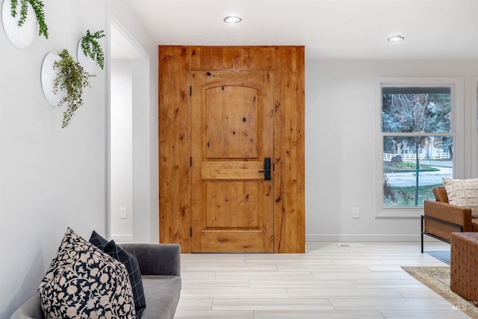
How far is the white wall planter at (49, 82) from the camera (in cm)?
190.3
